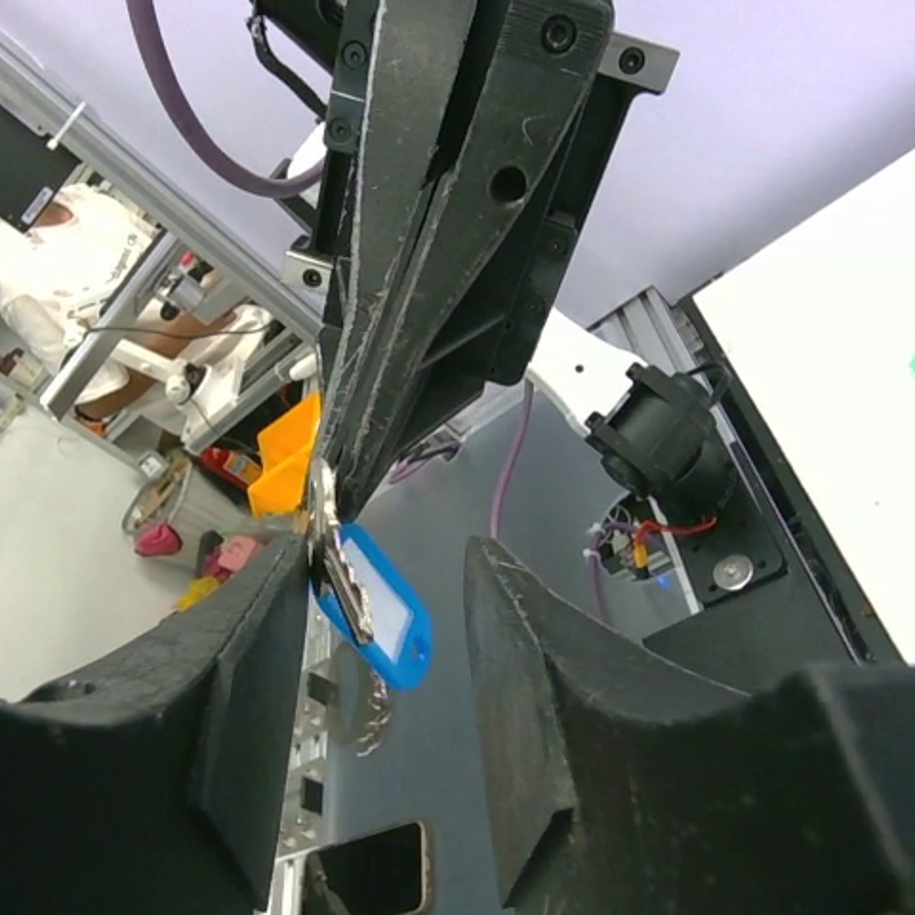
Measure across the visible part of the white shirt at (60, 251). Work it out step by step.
Actual size ≈ 31.3 cm
Edge pixels: (8, 325), (102, 194)
Size in pixels = √((102 − 8)² + (325 − 194)²) = 161 px
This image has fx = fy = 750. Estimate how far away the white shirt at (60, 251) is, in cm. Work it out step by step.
Distance = focal length × actual size ÷ size in pixels = 750 × 31.3 ÷ 161 = 145.8 cm
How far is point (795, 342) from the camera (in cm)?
65.3
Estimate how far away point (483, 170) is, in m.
0.162
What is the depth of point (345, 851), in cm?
67.9
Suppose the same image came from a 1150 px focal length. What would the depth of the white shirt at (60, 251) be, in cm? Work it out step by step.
Distance = focal length × actual size ÷ size in pixels = 1150 × 31.3 ÷ 161 = 223.6 cm
